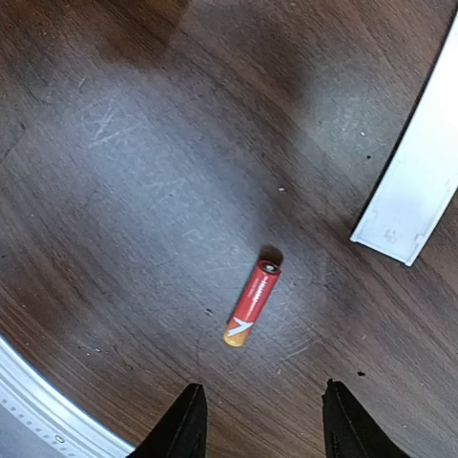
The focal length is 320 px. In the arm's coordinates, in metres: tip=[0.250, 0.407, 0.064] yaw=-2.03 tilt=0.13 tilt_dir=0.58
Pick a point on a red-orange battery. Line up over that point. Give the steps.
Red-orange battery: pixel (261, 281)
Where the gripper would land: (277, 310)
Offset right in the image: about -0.006 m
Offset up in the image: about 0.018 m
Image right, in the arm's axes = (cos(yaw), sin(yaw)) = (cos(-2.03), sin(-2.03)) = (-0.443, -0.896)
Image up, in the arm's axes = (-sin(yaw), cos(yaw)) = (0.896, -0.443)
Move = offset right * image right + offset up * image up = -0.006 * (-0.443, -0.896) + 0.018 * (0.896, -0.443) = (0.019, -0.003) m
Target = tip + move = (0.250, 0.407) + (0.019, -0.003) = (0.269, 0.404) m
Length of the move = sqrt(0.019^2 + (-0.003)^2) = 0.019 m
Lined up before the move (within 0.02 m)? 0.019 < 0.02, so yes
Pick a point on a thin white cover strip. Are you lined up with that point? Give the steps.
Thin white cover strip: pixel (447, 129)
Where the gripper would land: (277, 310)
Offset right in the image: about 0.063 m
Offset up in the image: about 0.079 m
Image right, in the arm's axes = (cos(yaw), sin(yaw)) = (cos(-2.03), sin(-2.03)) = (-0.443, -0.896)
Image up, in the arm's axes = (-sin(yaw), cos(yaw)) = (0.896, -0.443)
Move = offset right * image right + offset up * image up = 0.063 * (-0.443, -0.896) + 0.079 * (0.896, -0.443) = (0.043, -0.091) m
Target = tip + move = (0.250, 0.407) + (0.043, -0.091) = (0.293, 0.316) m
Length of the move = sqrt(0.043^2 + (-0.091)^2) = 0.101 m
Lined up (within 0.02 m)? 0.101 >= 0.02, so no
